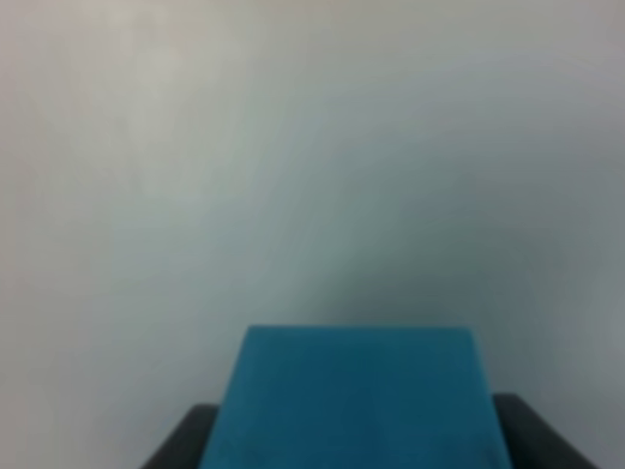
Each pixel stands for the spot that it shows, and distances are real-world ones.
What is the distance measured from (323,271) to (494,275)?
5.3 centimetres

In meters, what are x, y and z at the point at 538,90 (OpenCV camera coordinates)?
(0.067, -0.043, 0.219)

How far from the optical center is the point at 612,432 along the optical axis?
99 mm

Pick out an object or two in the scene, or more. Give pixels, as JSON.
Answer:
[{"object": "cyan cube", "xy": [353, 426]}]

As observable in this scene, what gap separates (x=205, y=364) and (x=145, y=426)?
0.03m

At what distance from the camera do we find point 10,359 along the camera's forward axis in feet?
0.69

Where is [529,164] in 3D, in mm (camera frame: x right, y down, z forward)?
(65, -21, 221)

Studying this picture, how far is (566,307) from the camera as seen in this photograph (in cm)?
22.6

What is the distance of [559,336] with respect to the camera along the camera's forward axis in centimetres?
22.6

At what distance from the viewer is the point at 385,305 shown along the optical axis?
0.22m

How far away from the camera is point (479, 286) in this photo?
22.1cm

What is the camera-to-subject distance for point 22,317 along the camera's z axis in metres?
0.21

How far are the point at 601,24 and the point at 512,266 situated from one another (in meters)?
0.08

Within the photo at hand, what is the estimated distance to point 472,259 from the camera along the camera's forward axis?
0.22m

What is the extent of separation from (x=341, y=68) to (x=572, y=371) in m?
0.12
